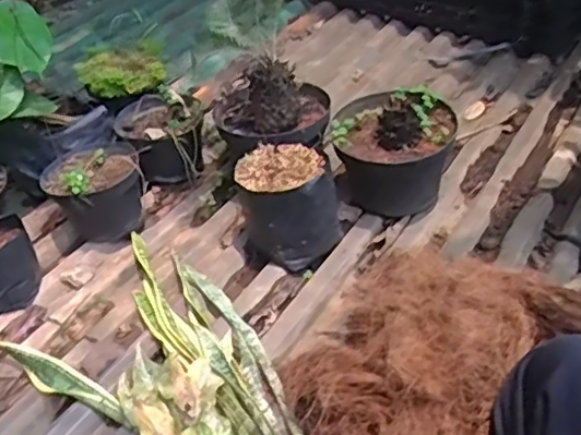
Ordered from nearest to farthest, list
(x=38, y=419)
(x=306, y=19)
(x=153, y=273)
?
(x=38, y=419), (x=153, y=273), (x=306, y=19)

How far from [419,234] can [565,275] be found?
9.44 inches

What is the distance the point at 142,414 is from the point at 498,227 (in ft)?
2.137

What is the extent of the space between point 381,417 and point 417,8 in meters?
1.374

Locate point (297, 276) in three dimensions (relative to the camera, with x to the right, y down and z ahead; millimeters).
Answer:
(12, 96, 1105)

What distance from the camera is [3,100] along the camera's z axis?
3.679ft

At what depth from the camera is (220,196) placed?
50.50 inches

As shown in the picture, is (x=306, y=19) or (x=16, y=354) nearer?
(x=16, y=354)

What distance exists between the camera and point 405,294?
31.96 inches

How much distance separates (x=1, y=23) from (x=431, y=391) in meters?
0.950

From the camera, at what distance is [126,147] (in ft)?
3.961

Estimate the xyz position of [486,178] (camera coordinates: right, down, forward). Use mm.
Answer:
(367, -74, 1263)

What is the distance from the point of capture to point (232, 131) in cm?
119.2

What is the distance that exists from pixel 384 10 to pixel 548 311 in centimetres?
136.5

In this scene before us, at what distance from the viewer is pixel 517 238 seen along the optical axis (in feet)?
3.649

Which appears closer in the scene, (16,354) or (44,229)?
(16,354)

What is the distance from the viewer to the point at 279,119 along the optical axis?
1172 mm

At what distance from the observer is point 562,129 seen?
4.560ft

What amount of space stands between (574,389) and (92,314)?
819 mm

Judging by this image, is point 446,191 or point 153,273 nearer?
point 153,273

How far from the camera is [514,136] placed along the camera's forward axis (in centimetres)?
133.0

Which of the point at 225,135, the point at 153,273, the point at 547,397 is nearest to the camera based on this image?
the point at 547,397

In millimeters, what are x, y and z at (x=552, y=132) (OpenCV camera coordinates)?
(539, -176, 1387)
